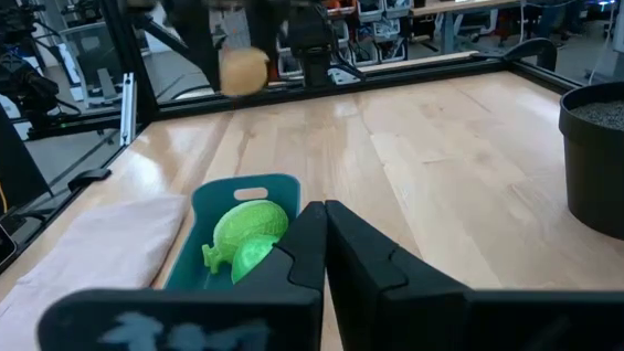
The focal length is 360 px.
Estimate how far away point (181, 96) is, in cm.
83.7
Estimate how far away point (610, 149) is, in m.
0.250
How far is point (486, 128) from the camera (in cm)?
48.7
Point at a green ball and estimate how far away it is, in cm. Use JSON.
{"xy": [257, 245], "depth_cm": 27.9}
